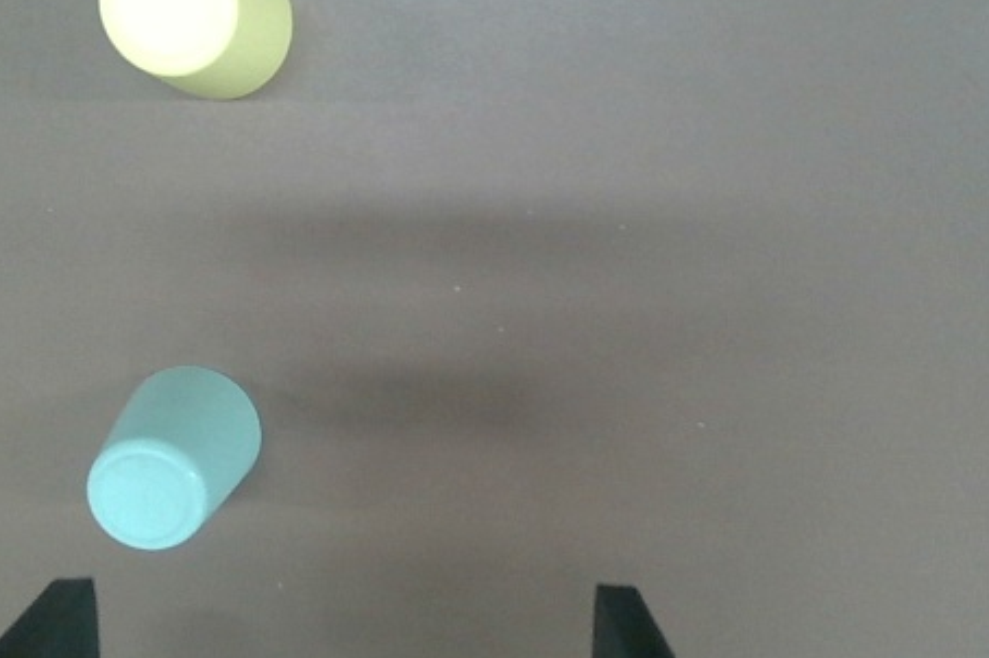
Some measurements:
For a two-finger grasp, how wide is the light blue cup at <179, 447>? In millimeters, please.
Approximately 66 mm.
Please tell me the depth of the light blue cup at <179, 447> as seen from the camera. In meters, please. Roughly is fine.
Approximately 0.39 m.
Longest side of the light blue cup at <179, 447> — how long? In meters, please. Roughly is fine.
Approximately 0.10 m.
